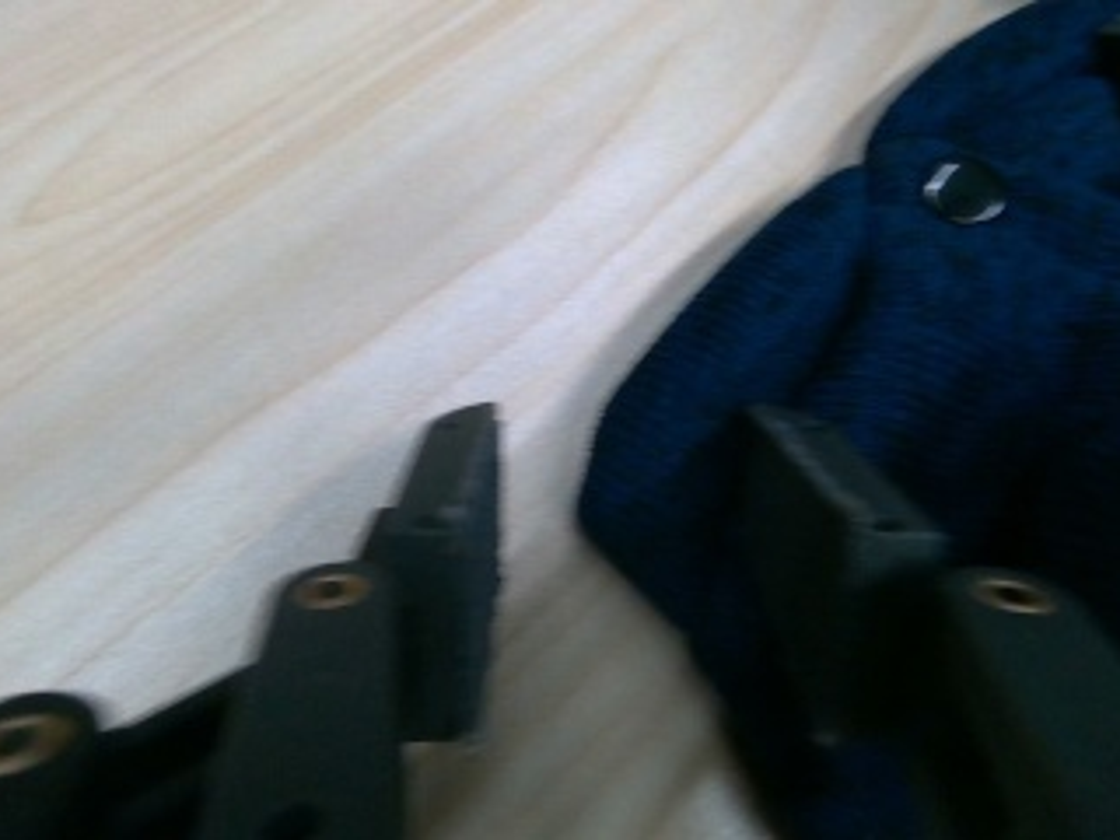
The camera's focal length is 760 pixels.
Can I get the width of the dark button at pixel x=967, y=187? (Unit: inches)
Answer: I'd put it at 0.5 inches.
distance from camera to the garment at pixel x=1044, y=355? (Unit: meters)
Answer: Looks like 0.097 meters.
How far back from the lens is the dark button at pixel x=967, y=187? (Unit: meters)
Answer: 0.112 meters or so.
